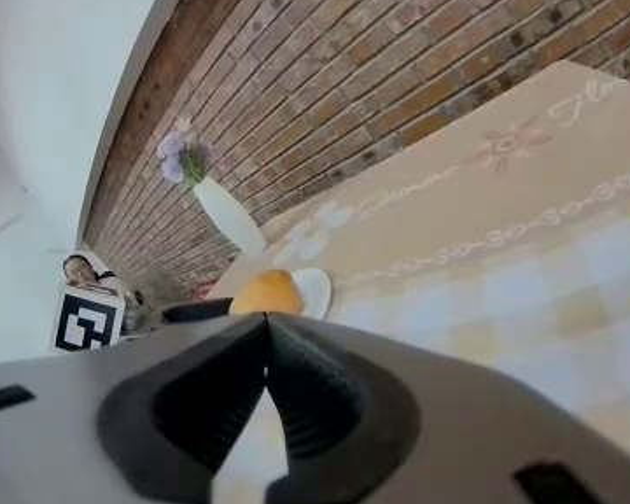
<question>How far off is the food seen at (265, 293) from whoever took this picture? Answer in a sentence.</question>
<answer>Seen from the camera, the food seen at (265, 293) lies at a depth of 300 mm.</answer>
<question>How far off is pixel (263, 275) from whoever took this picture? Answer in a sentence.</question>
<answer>Seen from the camera, pixel (263, 275) lies at a depth of 315 mm.</answer>
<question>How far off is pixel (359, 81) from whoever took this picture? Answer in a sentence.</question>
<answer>Seen from the camera, pixel (359, 81) lies at a depth of 560 mm.</answer>
